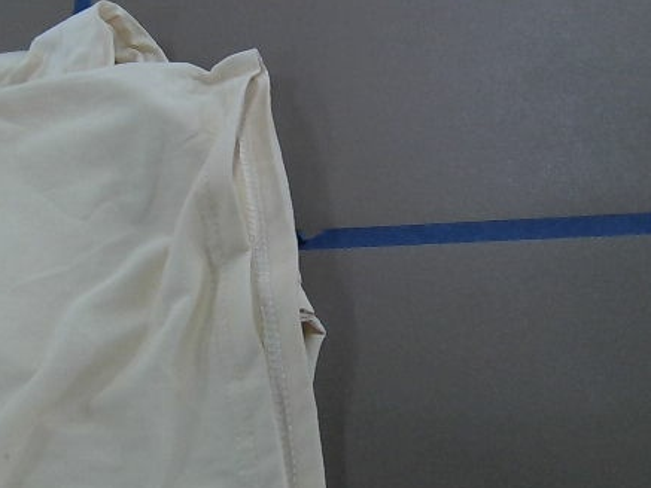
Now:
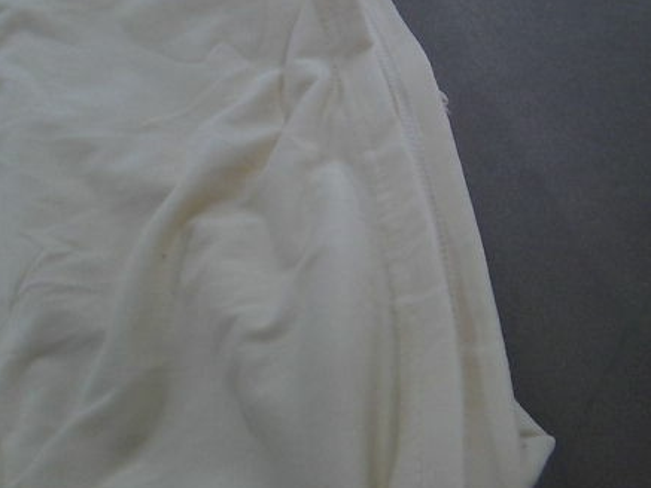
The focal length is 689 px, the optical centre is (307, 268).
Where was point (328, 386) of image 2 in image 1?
out of view
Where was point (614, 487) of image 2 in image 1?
out of view
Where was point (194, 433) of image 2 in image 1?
out of view
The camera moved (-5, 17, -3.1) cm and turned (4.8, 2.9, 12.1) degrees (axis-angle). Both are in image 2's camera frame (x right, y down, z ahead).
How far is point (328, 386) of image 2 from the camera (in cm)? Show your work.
Match in image 1: out of view, so can't triangulate
Depth by eye ~ 21.8 cm
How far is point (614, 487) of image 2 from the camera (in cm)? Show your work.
Match in image 1: out of view, so can't triangulate
Depth by eye ~ 23.9 cm
